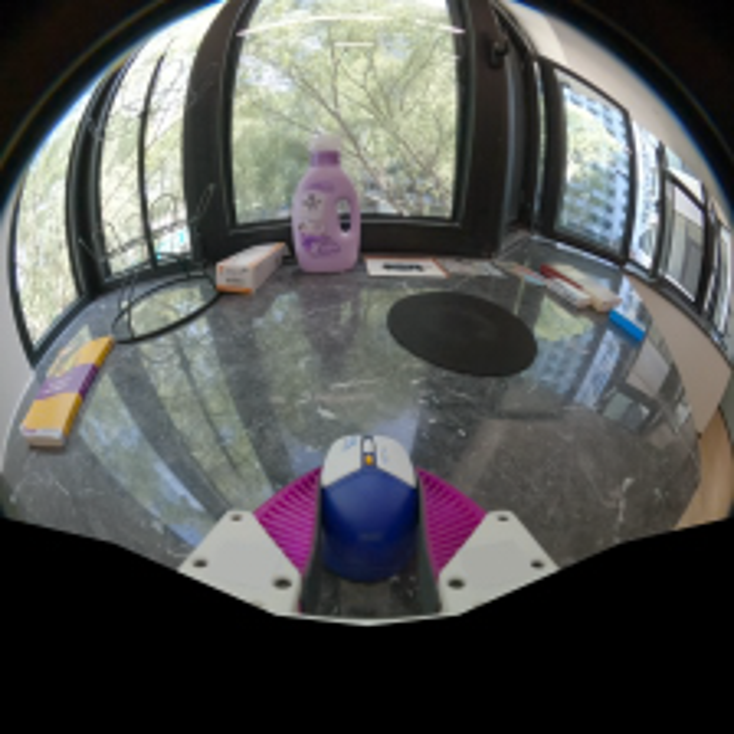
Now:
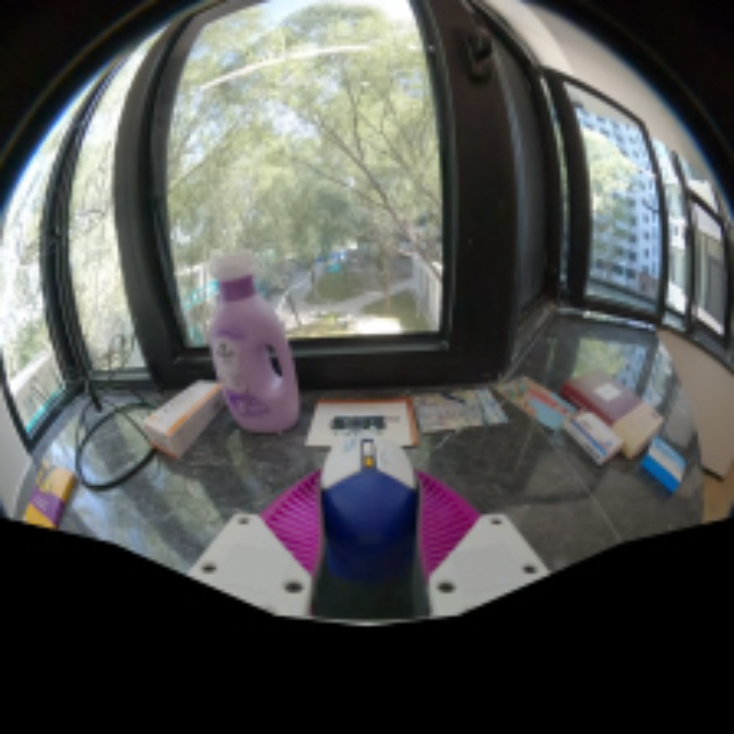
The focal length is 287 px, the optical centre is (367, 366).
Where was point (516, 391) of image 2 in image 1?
[507, 266]
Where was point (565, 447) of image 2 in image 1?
[549, 294]
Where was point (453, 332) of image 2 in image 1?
[465, 217]
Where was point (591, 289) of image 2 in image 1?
[560, 228]
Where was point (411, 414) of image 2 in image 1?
[438, 265]
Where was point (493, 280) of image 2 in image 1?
[491, 185]
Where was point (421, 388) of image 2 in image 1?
[439, 255]
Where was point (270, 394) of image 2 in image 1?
[341, 238]
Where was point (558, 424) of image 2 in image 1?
[542, 283]
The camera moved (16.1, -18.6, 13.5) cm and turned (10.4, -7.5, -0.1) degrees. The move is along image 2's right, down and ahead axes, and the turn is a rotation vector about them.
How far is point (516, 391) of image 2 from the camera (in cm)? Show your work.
Match in image 1: (507, 266)
Lens distortion: too large to triangulate
Depth ≈ 48.6 cm
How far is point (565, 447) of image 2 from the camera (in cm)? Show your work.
Match in image 1: (549, 294)
Lens distortion: too large to triangulate
Depth ≈ 34.6 cm
